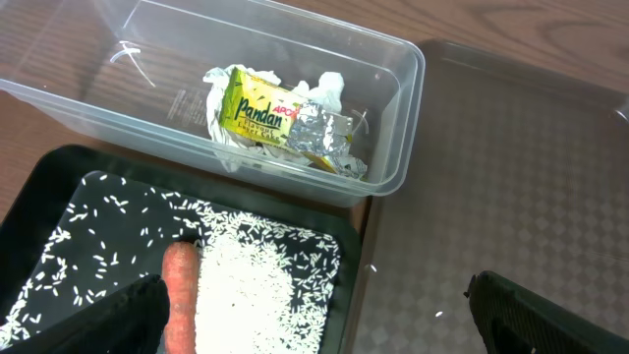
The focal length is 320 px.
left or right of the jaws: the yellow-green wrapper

left

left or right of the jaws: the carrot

left

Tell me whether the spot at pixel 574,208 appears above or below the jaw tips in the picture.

above

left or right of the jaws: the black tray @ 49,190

left

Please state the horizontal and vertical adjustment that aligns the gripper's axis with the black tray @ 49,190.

left 0.223 m and down 0.054 m

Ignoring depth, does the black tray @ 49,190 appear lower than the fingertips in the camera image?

no

